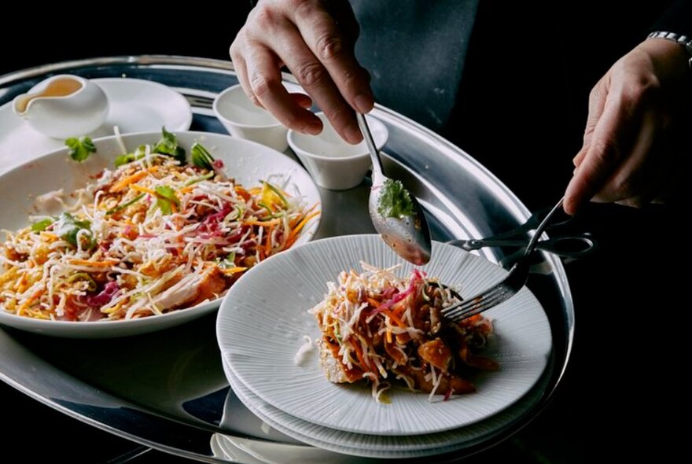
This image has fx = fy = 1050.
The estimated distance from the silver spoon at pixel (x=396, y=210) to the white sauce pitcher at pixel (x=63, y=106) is 41.5 cm.
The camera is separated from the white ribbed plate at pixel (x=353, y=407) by 71.2 cm.
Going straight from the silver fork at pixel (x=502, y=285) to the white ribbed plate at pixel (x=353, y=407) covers 14.1 cm.
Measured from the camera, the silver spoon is 81.1 cm away.
